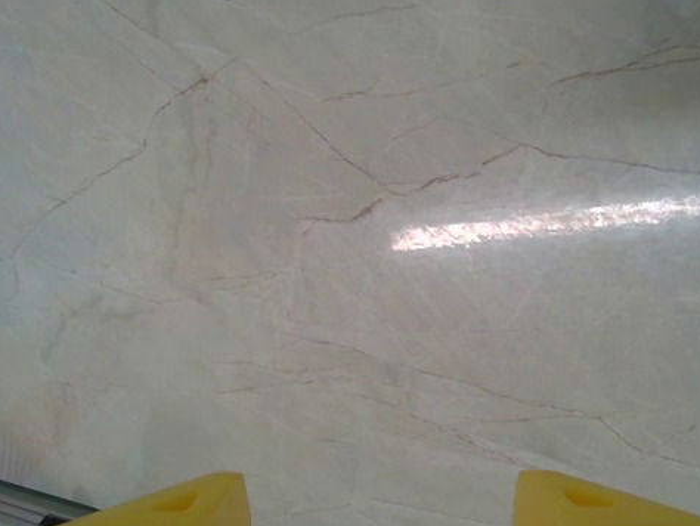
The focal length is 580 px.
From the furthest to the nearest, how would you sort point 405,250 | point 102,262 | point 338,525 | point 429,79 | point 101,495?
point 101,495, point 338,525, point 102,262, point 405,250, point 429,79

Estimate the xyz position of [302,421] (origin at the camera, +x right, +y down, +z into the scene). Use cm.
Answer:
(-2.0, 6.5, 23.7)

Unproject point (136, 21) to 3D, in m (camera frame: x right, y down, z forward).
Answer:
(-0.054, -0.062, 0.151)

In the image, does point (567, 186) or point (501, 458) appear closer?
point (567, 186)

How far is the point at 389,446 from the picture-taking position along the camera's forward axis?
22.0 cm

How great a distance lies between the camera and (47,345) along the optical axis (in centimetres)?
30.4

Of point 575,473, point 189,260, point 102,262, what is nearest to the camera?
point 575,473

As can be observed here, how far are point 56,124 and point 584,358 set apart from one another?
0.18 metres

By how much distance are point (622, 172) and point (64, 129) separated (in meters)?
0.17

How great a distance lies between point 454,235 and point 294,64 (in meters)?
0.06

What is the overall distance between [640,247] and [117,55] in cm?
14.3

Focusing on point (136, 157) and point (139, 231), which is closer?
point (136, 157)

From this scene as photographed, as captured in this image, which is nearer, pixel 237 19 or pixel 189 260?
pixel 237 19

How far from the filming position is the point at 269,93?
0.15 metres

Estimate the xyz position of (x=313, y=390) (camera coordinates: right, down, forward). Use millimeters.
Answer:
(-14, 49, 219)

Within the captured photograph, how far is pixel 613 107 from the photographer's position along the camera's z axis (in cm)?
11.2

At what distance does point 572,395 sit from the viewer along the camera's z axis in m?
0.16

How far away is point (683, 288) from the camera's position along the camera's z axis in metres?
0.13

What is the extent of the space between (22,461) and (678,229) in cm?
51.5

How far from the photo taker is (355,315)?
0.18 metres

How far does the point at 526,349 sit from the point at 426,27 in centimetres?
8.9

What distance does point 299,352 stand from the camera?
0.683 ft

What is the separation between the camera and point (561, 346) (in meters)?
0.15
